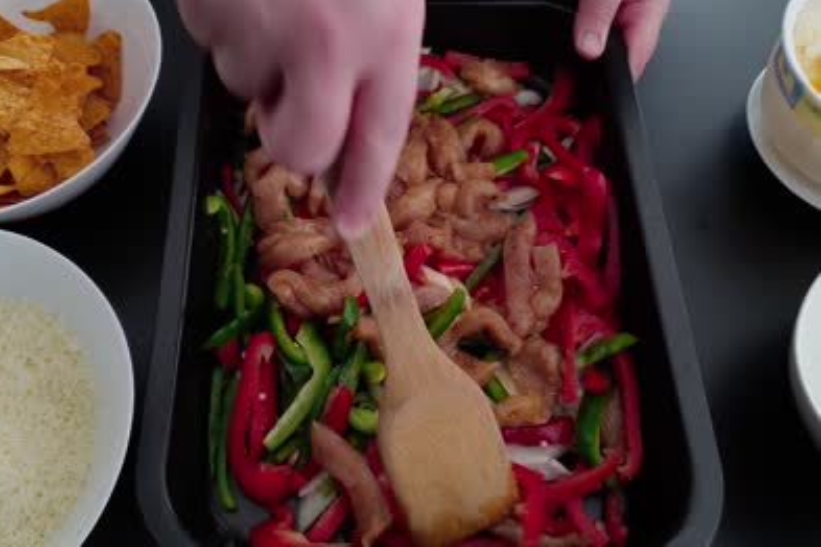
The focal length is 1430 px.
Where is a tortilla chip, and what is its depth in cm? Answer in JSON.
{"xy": [53, 113], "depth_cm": 79.8}
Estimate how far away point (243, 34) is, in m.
0.47
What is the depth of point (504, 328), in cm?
73.8
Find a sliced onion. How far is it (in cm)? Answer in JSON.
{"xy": [540, 460], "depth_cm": 72.2}
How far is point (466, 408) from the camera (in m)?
0.66
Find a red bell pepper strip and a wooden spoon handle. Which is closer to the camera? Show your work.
Red bell pepper strip: pixel (245, 424), depth: about 73.0 cm
Wooden spoon handle: pixel (391, 299), depth: about 64.9 cm
Comparison: 64.9 < 73.0
Closer to the camera: wooden spoon handle
